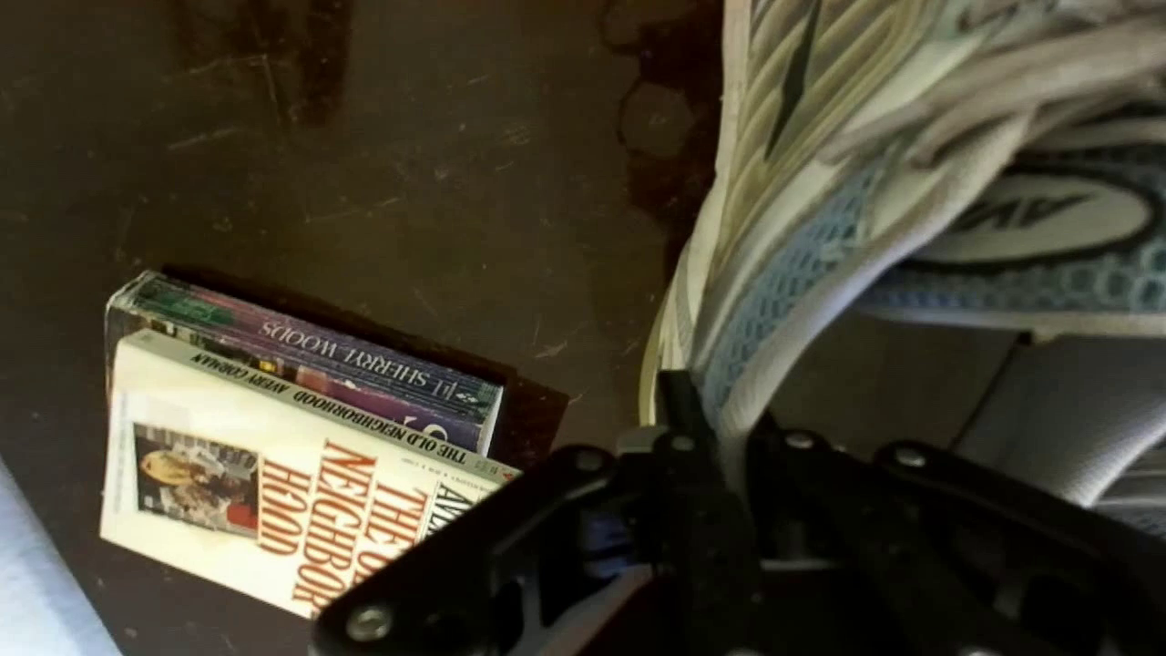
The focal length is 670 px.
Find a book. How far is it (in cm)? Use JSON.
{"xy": [423, 394], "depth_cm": 28.2}
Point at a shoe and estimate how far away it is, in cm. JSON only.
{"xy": [876, 160], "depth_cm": 11.1}
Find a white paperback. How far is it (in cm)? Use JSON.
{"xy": [277, 490], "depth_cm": 28.1}
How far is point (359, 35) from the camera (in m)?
0.25
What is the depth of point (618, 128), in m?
0.25
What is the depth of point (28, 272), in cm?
32.2
